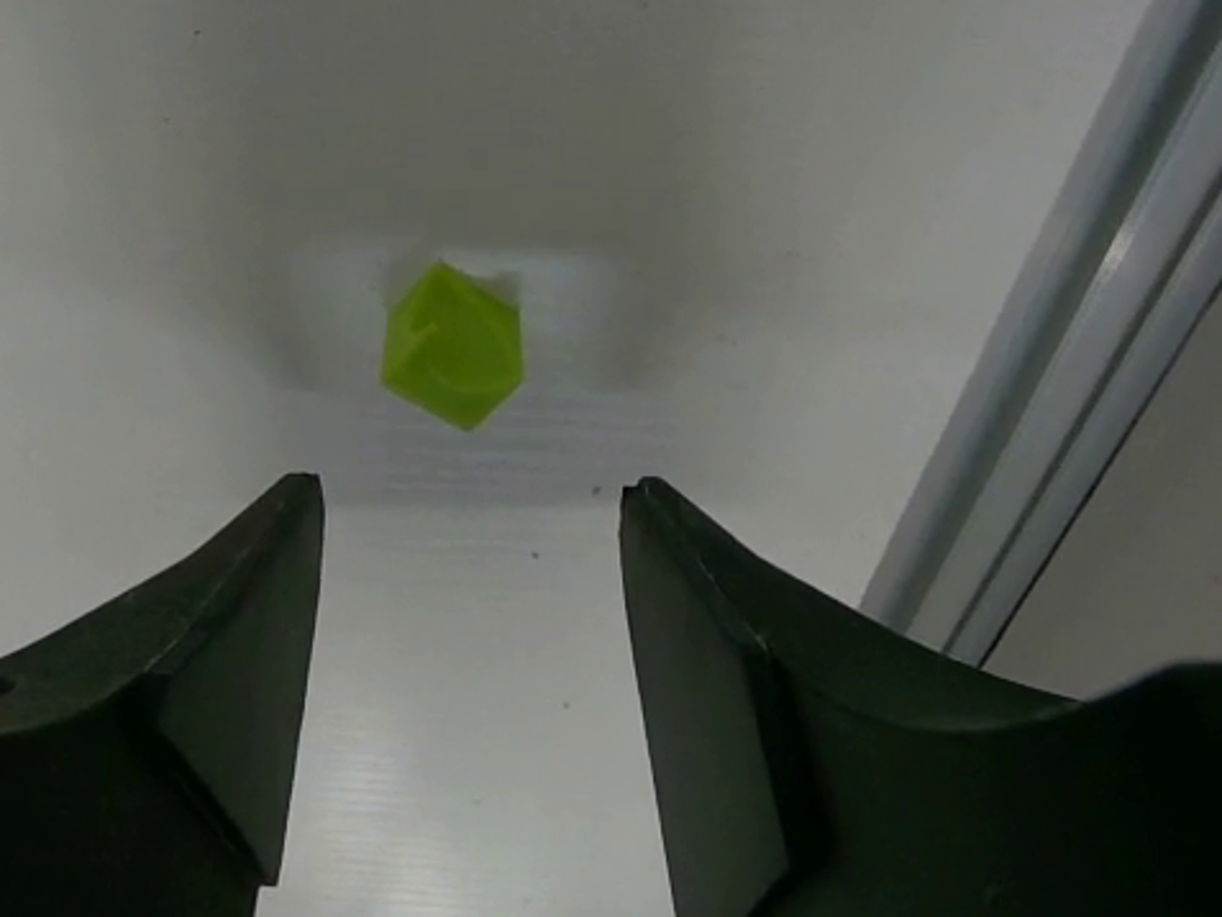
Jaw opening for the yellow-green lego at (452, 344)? 2.3 cm
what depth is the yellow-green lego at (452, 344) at 14.0 cm
